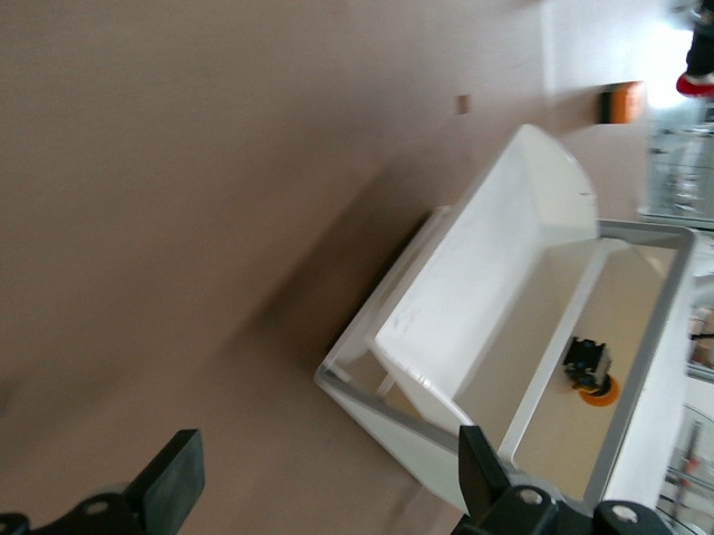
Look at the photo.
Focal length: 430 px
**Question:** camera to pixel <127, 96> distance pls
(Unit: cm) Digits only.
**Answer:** 29.5

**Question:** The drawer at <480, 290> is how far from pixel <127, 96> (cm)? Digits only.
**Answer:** 33.2

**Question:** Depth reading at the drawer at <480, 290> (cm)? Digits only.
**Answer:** 41.7

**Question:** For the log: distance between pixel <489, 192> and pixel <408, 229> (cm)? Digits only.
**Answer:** 16.9

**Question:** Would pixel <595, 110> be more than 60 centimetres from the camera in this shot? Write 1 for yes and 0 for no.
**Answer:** 1

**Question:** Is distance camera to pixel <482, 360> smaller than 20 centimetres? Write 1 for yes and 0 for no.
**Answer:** 0

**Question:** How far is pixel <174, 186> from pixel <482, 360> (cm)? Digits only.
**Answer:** 32.4

